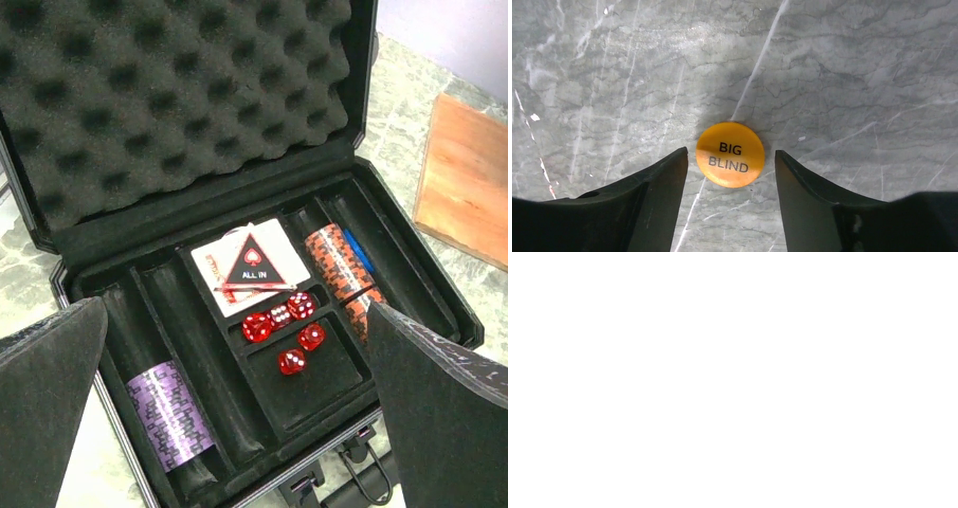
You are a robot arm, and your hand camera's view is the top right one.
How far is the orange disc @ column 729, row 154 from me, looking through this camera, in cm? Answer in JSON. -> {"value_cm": 15.4}
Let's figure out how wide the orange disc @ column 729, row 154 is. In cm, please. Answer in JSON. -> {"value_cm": 4.7}
